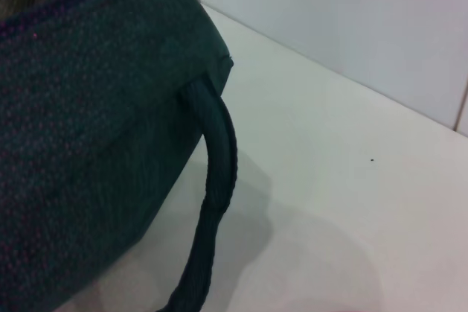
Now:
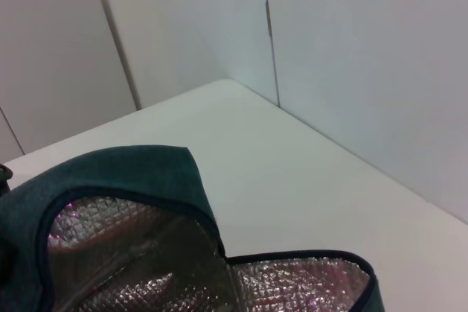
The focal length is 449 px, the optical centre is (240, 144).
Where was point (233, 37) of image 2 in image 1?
out of view
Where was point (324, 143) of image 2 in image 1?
[237, 26]
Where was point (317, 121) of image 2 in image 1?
[230, 3]
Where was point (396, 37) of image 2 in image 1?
out of view
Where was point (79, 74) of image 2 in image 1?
out of view
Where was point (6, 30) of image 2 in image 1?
out of view
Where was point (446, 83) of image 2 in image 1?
out of view
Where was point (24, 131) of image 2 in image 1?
out of view
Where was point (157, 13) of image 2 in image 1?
out of view
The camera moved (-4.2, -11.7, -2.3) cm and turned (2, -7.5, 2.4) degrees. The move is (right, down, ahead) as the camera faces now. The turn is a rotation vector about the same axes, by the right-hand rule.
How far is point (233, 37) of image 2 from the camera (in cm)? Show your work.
Match in image 1: out of view, so can't triangulate
Depth ≈ 63.6 cm
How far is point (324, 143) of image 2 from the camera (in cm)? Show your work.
Match in image 1: (237, 26)
Lens distortion: small
Corrected for the turn = (237, 26) rotated by (-2, 7.5, -2.4) degrees = (291, 41)
Parallax in y = 41 - 143 = -102 px
Pixels from centre = 41 - 144 = -103 px
Depth = (focal length · move down - pixels from centre · move ahead) / parallax = (449 · (-11.7) - (-103) · (-2.3)) / (-102) = (-5253.3 - 236.9) / (-102) = -5490.2 / (-102) = 53.8 cm
